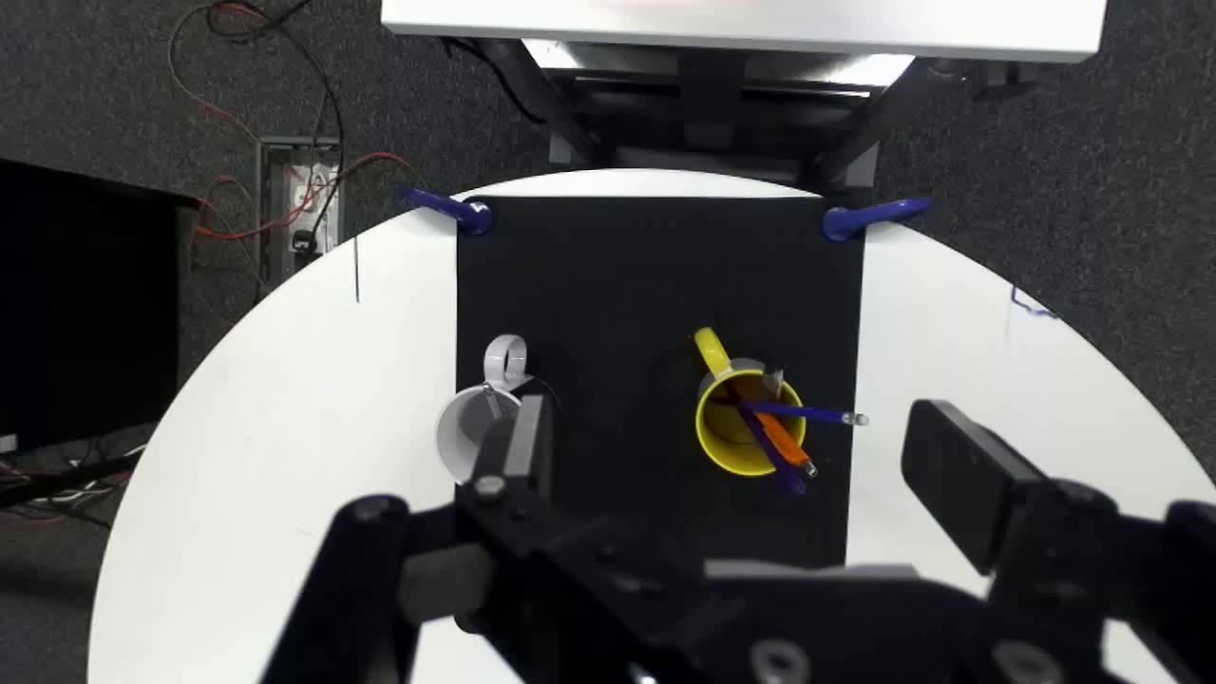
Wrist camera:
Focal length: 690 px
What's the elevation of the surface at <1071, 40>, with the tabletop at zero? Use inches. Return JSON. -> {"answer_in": 2.3}
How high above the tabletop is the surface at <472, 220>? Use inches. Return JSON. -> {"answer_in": 0.7}
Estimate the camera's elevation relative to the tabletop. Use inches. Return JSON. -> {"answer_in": 24.4}
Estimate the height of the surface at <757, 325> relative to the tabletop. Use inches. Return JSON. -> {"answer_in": 0.0}
